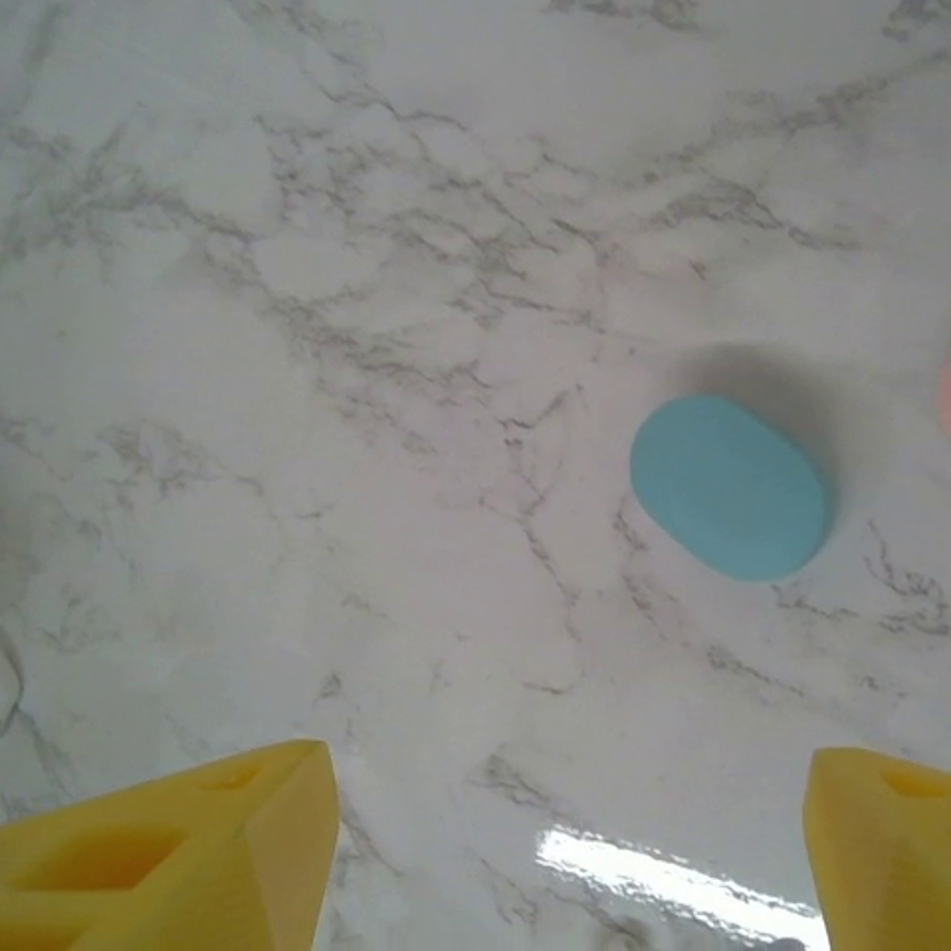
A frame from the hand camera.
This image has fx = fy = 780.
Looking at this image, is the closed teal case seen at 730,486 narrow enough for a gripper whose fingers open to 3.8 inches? Yep.
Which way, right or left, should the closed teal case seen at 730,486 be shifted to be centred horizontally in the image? left
